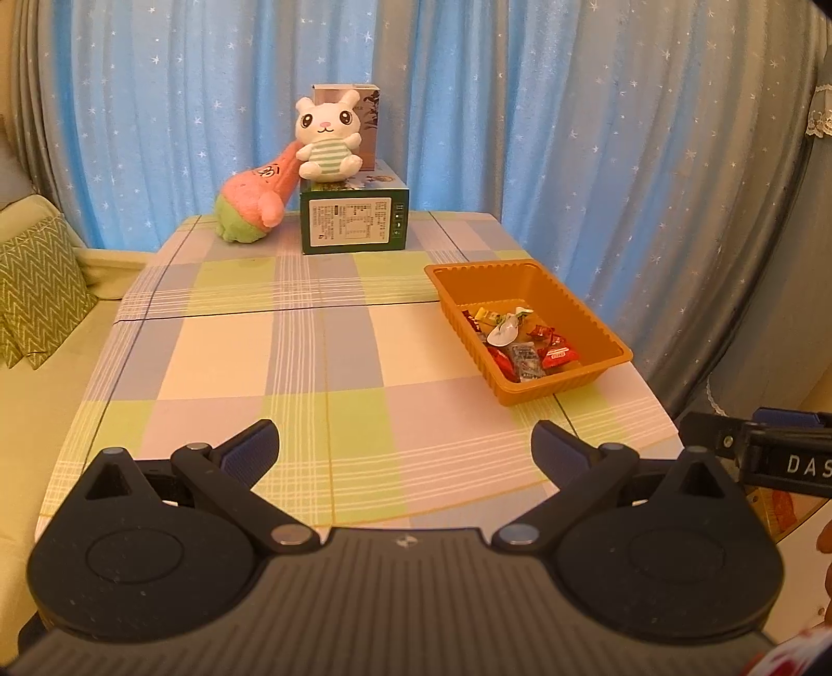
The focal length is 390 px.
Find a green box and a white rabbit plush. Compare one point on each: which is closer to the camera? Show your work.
Green box: at (353, 215), depth ~ 69.7 cm
White rabbit plush: at (327, 128), depth ~ 63.3 cm
Comparison: 63.3 < 69.7
Closer to the camera: white rabbit plush
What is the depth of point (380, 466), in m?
0.387
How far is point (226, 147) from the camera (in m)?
0.920
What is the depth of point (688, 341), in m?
1.218
